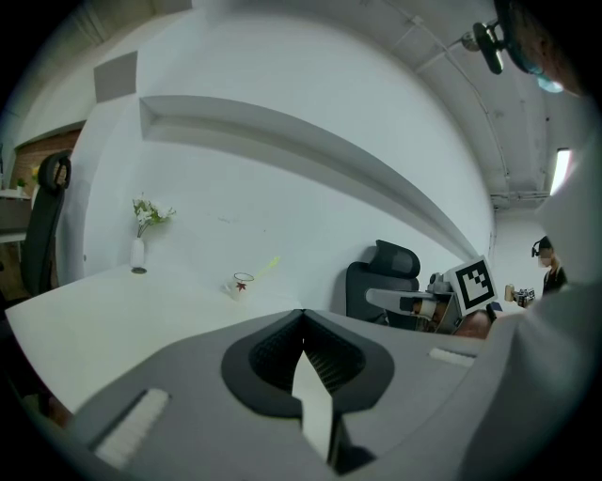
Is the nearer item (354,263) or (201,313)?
(201,313)

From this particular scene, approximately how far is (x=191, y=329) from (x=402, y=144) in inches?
43.00

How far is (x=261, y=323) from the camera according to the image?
0.082 meters

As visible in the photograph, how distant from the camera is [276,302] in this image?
561mm

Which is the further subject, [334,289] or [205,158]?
[334,289]

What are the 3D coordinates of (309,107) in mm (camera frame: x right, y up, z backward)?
(36, 506, -425)

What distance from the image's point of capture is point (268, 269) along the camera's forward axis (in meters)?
0.598

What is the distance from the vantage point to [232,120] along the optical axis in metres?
0.474

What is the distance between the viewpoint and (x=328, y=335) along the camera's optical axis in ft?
0.242

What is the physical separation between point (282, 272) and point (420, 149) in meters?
1.011

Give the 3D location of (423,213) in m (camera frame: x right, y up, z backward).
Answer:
(0.934, 0.197, -0.869)

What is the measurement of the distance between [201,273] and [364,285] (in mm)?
735

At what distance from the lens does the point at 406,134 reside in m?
0.545

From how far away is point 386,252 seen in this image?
2.105 ft

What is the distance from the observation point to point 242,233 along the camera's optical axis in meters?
0.560

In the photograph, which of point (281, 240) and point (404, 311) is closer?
point (404, 311)

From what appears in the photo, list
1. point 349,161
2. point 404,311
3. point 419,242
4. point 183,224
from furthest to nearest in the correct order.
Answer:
1. point 419,242
2. point 349,161
3. point 183,224
4. point 404,311

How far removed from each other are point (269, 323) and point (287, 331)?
0.041 ft

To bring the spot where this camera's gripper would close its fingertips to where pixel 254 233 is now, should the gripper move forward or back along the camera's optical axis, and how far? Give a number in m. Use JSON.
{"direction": "forward", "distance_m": 0.463}

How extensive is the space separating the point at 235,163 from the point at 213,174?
10.1 centimetres

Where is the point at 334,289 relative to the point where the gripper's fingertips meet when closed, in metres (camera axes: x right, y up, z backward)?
(0.166, -0.205, -0.584)

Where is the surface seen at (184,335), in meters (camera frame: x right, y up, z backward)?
(-0.274, -0.229, -0.241)

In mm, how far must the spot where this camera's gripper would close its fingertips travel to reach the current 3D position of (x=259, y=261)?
511

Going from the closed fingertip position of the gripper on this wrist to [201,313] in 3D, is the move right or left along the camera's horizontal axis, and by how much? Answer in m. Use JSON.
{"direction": "left", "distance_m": 0.303}

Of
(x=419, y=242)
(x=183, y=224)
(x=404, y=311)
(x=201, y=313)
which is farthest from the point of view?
(x=419, y=242)

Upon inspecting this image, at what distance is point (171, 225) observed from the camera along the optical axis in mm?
473

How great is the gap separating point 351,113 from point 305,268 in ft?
2.361
